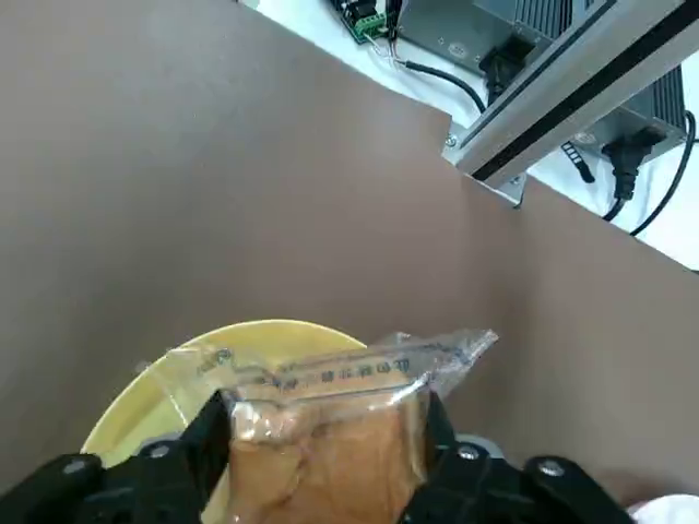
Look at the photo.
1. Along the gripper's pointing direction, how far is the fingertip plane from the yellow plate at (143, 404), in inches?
That'd be 1.8 inches.
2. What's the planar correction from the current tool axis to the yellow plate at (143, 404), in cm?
In gripper coordinates, pointing the fingers straight at the yellow plate at (143, 404) calls for a shift of 9.4 centimeters to the left and 2.3 centimeters down.
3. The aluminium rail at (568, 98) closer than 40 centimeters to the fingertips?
Yes
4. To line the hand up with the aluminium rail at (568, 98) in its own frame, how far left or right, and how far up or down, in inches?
It's 5.0 inches to the right and 5.3 inches up in the gripper's frame.
